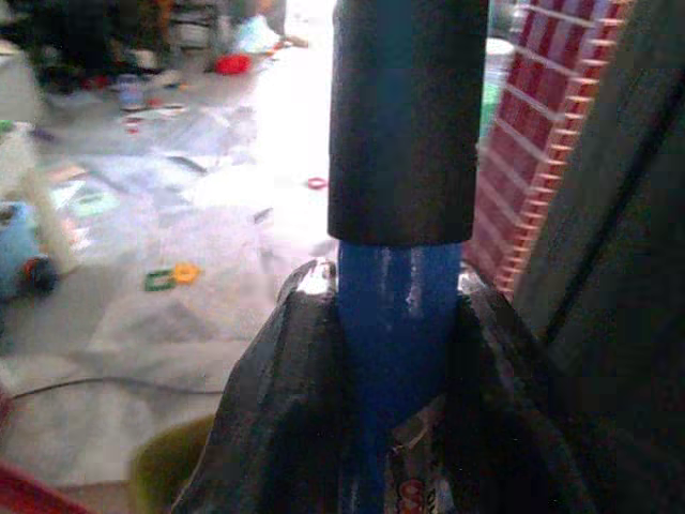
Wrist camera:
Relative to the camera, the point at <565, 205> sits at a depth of five hundred forty-three millimetres.
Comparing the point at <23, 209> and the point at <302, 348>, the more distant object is the point at <23, 209>.
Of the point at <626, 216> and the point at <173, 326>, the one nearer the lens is the point at <626, 216>.
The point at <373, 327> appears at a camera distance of sixty-eight millimetres.
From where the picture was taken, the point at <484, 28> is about sixty-five millimetres away.
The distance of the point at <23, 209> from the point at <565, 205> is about one thousand two hundred two millimetres.
